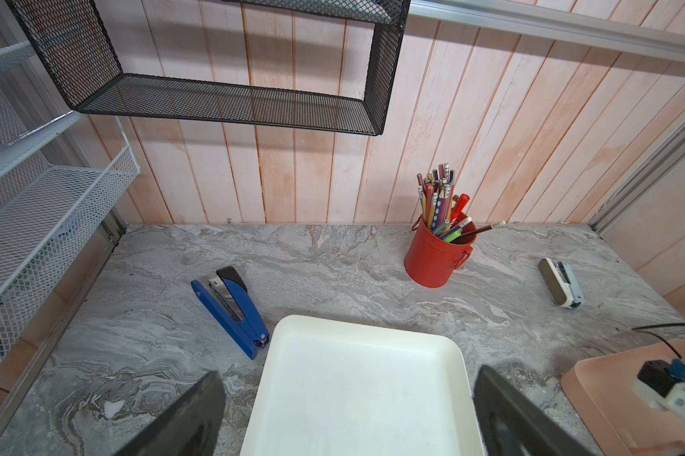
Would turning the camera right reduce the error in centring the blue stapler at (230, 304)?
no
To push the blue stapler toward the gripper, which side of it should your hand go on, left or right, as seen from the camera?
left
